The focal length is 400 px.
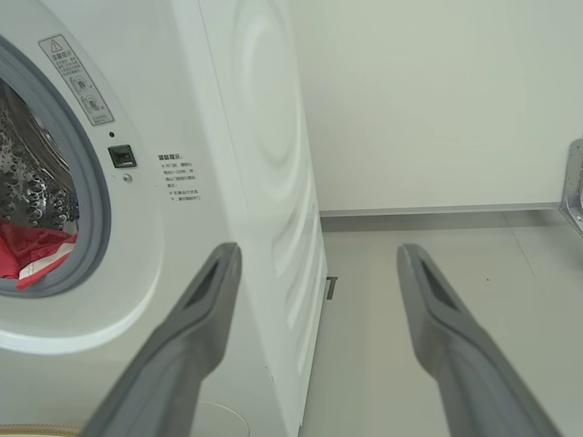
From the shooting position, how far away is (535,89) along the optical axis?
0.805 meters

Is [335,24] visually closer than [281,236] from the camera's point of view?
No

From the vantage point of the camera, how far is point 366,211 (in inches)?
39.96

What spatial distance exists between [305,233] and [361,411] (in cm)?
28.6

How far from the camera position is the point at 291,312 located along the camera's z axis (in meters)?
0.555

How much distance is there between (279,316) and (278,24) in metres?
0.387

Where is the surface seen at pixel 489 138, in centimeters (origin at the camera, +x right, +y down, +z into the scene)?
(43.9, -17.7, 87.1)

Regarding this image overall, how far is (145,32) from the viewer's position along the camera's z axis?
0.955ft

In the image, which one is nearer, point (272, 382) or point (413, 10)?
point (272, 382)

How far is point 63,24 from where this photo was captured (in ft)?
1.002

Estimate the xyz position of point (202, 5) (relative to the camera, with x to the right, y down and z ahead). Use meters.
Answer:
(-0.072, -0.172, 0.321)

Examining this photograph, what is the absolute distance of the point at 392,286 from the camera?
0.850 m

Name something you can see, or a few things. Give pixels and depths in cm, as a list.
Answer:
- clothes [15,251]: 50.6 cm

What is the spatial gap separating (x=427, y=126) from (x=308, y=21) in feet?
1.121

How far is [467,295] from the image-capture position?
79.4cm

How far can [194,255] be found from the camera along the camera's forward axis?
1.257ft

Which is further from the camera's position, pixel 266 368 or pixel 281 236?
pixel 281 236

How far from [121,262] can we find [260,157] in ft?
0.614
